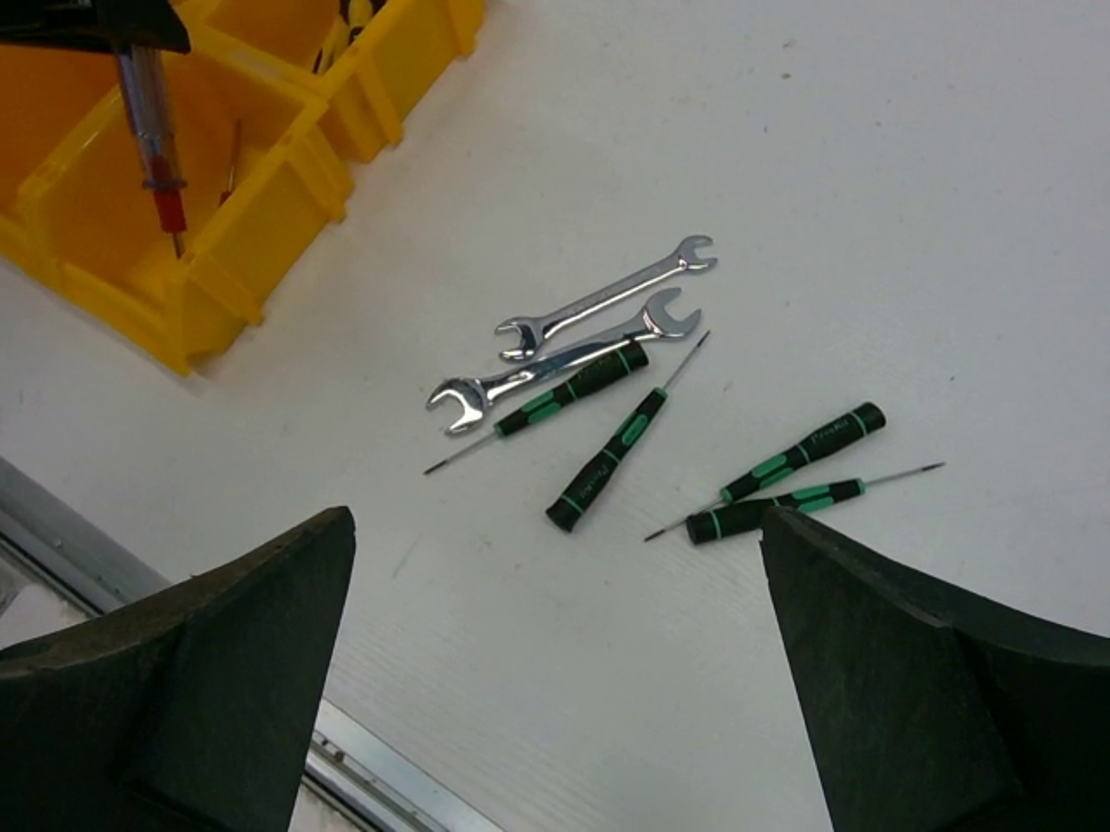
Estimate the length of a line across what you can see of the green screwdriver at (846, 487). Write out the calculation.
True size ≈ 14.7 cm
Opposite edges: (689, 531), (941, 461)
Apparent size = sqrt((941 - 689)^2 + (531 - 461)^2) = 262 px
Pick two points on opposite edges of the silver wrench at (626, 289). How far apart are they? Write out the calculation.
True size ≈ 12.2 cm
Opposite edges: (520, 338), (699, 256)
Apparent size = sqrt((699 - 520)^2 + (338 - 256)^2) = 197 px
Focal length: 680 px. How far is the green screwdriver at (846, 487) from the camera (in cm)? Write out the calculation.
Depth = focal length * true size / apparent size = 680 * 14.7 / 262 = 38.2 cm
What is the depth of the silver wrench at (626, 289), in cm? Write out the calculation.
Depth = focal length * true size / apparent size = 680 * 12.2 / 197 = 42.1 cm
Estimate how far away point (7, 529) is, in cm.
41.3
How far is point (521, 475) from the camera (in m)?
0.394
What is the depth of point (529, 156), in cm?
46.1
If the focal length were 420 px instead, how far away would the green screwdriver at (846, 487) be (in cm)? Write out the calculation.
Depth = focal length * true size / apparent size = 420 * 14.7 / 262 = 23.6 cm
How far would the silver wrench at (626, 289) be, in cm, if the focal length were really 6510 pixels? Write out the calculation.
Depth = focal length * true size / apparent size = 6510 * 12.2 / 197 = 403.2 cm
